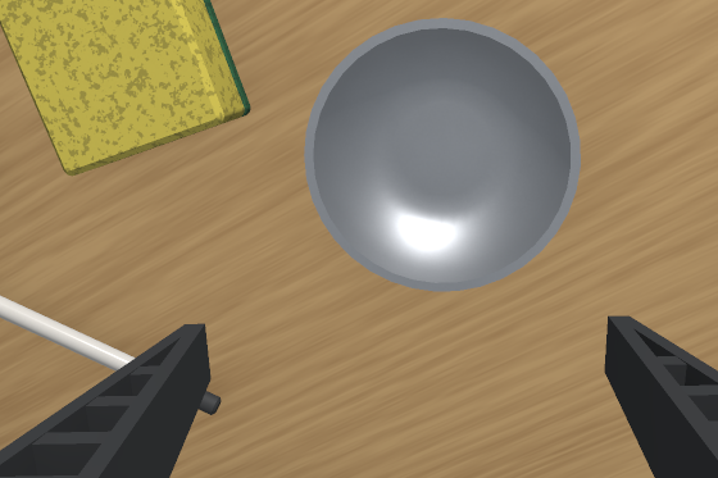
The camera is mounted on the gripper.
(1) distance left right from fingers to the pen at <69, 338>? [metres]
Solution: Left 0.131 metres
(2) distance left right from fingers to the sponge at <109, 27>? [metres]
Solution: Left 0.093 metres
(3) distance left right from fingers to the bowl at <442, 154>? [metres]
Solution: Right 0.014 metres
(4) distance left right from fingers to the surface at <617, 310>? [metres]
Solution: Right 0.078 metres
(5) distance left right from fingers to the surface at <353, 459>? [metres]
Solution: Left 0.019 metres
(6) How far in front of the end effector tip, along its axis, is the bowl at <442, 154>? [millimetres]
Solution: 151 millimetres
